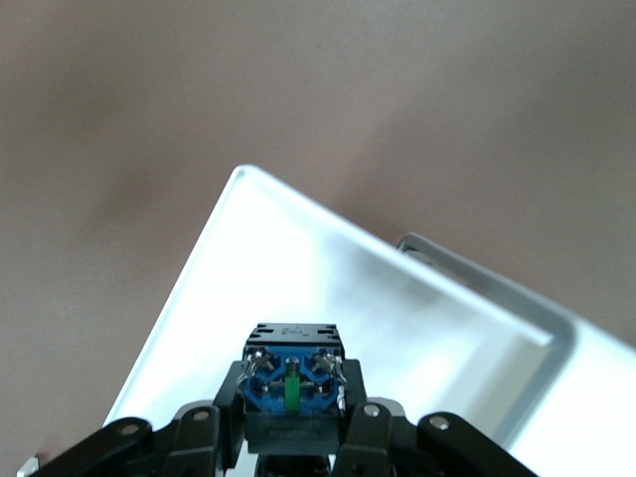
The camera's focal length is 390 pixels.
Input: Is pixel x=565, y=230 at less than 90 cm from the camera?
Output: yes
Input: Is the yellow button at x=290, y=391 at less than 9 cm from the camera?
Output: no
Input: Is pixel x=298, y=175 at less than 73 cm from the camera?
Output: yes
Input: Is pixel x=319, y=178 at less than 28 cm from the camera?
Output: no
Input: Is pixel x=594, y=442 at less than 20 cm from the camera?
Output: no
